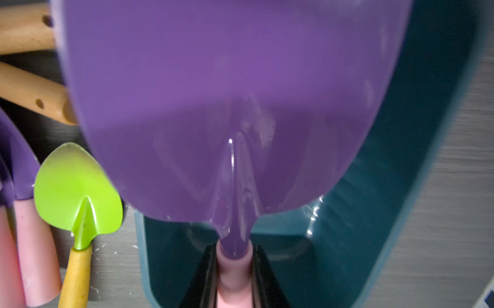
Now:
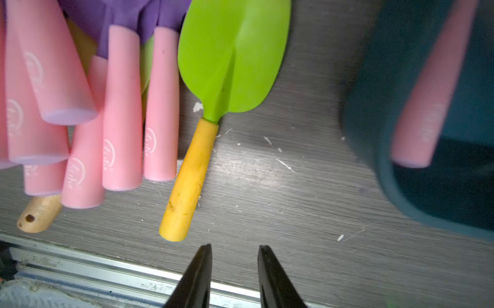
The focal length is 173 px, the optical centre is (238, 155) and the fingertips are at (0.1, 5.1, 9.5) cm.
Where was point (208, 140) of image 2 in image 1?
[81, 262]
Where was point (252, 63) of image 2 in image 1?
[102, 206]
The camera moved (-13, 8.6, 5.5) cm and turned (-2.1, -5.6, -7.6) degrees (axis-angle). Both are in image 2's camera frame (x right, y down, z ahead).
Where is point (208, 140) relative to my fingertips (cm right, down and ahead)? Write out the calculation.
Match in image 1: (81, 262)
Lens distortion: small
With the camera's turn undone = (81, 262) rotated by (2.1, 5.6, 7.6) degrees = (101, 227)
Disparity in x = 101 − 208 = -107 px
Pixels from centre = 101 − 238 = -137 px
Depth = (focal length × move right − pixels from centre × move ahead) / disparity = (173 × (-13) − (-137) × 5.5) / (-107) = (-2249 − (-753.5)) / (-107) = -1495.5 / (-107) = 14.0 cm
Right of the camera = (x − centre x) × depth / focal length = (208 − 238) × 14.0 / 173 = -2.4 cm
Down from the camera = (y − centre y) × depth / focal length = (140 − 155) × 14.0 / 173 = -1.2 cm
From the fingertips = (right, down, depth) − fingertips = (-2.4, -1.2, 14.0) − (0.1, 5.1, 9.5) = (-2.5, -6.3, 4.5) cm
Between the fingers? no
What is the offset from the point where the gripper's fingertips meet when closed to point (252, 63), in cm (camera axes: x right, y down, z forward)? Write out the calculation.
Match in image 1: (102, 206)
Lens distortion: small
With the camera's turn undone = (102, 206) rotated by (2.1, 5.6, 7.6) degrees = (124, 180)
Disparity in x = 124 − 252 = -128 px
Pixels from centre = 124 − 238 = -114 px
Depth = (focal length × move right − pixels from centre × move ahead) / disparity = (173 × (-13) − (-114) × 5.5) / (-128) = (-2249 − (-627)) / (-128) = -1622 / (-128) = 12.7 cm
Right of the camera ≈ 1.0 cm
Down from the camera ≈ -6.3 cm
From the fingertips = (right, down, depth) − fingertips = (1.0, -6.3, 12.7) − (0.1, 5.1, 9.5) = (0.9, -11.4, 3.2) cm
Between the fingers? no
